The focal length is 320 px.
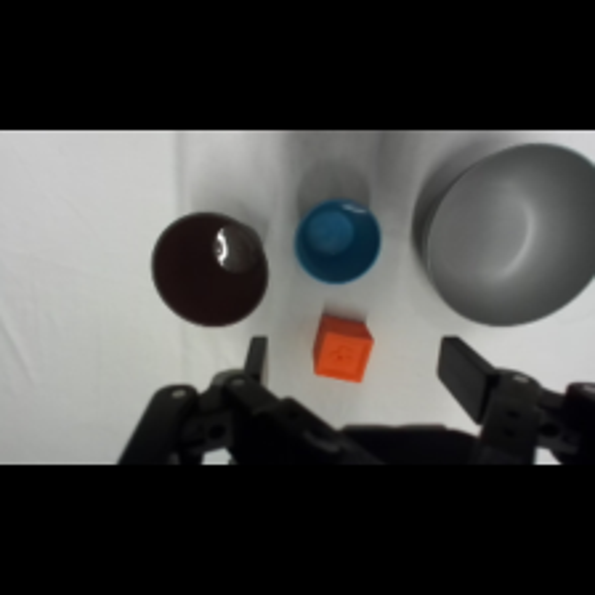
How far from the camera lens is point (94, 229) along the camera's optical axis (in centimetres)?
36.7

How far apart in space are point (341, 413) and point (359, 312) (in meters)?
0.145

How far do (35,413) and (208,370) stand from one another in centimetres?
25.5

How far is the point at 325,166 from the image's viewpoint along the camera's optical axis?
34.4cm

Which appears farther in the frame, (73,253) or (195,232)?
(73,253)

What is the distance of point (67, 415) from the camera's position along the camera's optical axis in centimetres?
44.3

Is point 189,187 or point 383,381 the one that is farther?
point 383,381

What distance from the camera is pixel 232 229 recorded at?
363 millimetres

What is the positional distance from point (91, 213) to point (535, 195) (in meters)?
0.479

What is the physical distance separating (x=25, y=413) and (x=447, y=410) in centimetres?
57.6

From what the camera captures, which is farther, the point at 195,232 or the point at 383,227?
the point at 383,227

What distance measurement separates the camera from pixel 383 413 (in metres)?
0.431

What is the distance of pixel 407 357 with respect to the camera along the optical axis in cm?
40.6

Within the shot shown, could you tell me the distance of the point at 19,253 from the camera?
37.6cm

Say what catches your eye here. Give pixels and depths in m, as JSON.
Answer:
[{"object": "brown cup", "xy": [211, 269], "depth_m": 0.354}]

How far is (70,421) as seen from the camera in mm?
446

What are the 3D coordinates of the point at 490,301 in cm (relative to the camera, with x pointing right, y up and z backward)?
(21.2, 0.0, -35.6)

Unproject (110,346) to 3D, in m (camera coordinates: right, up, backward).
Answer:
(-0.240, -0.058, -0.410)
